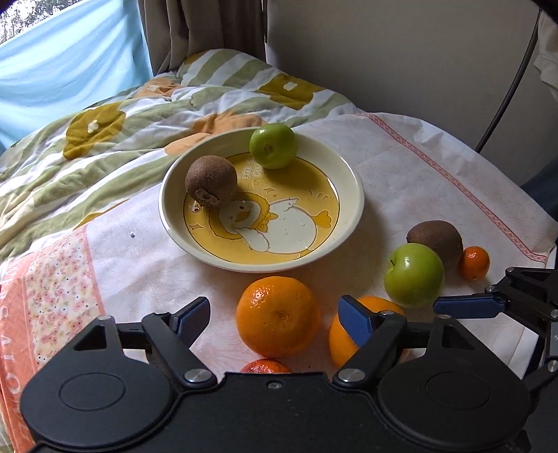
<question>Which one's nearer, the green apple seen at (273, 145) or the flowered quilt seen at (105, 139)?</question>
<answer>the green apple</answer>
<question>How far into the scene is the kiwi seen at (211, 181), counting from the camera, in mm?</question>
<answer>approximately 234 millimetres</answer>
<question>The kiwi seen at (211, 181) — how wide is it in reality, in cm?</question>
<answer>approximately 5.2 centimetres</answer>
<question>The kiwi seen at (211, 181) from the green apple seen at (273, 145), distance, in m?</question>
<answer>approximately 0.082 metres</answer>
